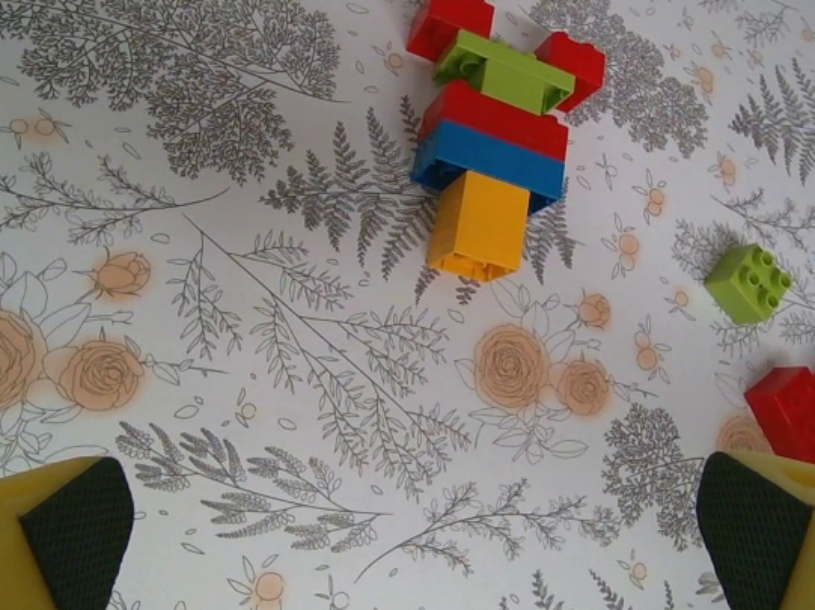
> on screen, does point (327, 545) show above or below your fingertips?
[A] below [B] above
A
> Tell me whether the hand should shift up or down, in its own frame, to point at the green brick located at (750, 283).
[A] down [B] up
A
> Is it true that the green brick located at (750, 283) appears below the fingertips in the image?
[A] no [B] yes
A
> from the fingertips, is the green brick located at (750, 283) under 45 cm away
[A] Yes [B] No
A
